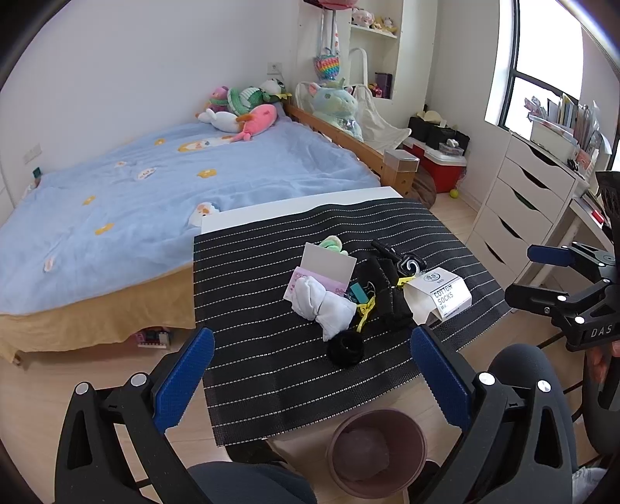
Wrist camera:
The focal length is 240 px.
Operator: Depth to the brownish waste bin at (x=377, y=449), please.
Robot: 0.470 m
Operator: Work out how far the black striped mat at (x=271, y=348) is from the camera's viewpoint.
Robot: 0.228 m
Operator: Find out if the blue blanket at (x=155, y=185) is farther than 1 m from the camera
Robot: nope
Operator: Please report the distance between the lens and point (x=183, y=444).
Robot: 0.464 m
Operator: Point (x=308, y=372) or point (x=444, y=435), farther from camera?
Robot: point (x=444, y=435)
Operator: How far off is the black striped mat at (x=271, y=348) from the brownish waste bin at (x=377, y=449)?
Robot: 0.518 m
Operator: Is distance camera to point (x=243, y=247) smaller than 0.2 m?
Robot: nope
